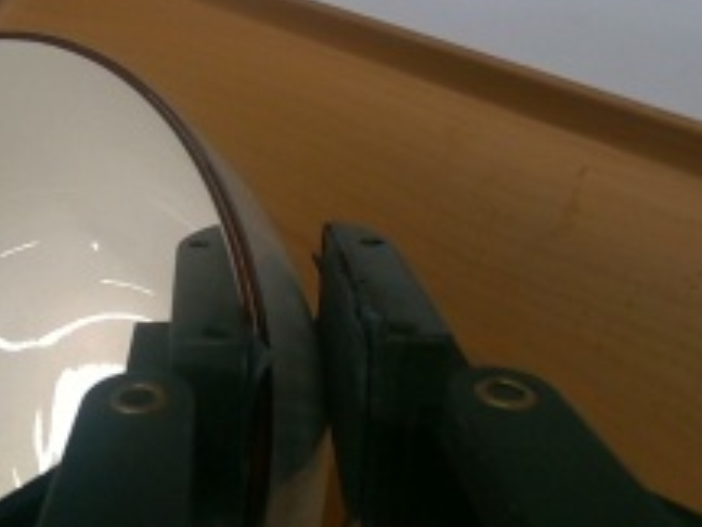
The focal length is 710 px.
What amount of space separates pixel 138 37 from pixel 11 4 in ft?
0.247

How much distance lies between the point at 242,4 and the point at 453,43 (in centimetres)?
7.7

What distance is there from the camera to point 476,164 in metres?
0.202

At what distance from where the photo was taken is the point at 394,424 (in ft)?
0.251

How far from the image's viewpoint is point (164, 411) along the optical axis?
6.3 centimetres

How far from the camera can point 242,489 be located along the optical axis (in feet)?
0.233

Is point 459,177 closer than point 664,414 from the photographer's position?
No

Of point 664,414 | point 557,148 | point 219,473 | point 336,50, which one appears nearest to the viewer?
point 219,473

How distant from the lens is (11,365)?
154mm

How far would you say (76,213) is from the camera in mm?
137

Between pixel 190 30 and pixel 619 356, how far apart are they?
0.171m

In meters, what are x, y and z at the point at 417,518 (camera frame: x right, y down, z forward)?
(0.007, 0.027, 0.077)

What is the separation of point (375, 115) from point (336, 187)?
0.081 ft

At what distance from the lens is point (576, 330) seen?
0.183 meters

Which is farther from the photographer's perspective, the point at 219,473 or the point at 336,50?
the point at 336,50

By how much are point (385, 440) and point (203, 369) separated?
0.021 metres

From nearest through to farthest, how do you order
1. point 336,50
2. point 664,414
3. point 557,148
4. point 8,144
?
1. point 8,144
2. point 664,414
3. point 557,148
4. point 336,50

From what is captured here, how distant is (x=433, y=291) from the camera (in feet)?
0.641

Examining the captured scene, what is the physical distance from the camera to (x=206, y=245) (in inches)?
3.68

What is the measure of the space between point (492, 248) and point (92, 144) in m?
0.111

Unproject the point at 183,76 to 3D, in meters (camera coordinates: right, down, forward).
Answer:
(-0.059, -0.066, 0.240)

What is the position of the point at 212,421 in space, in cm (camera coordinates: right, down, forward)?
(-1.4, 1.6, 7.0)
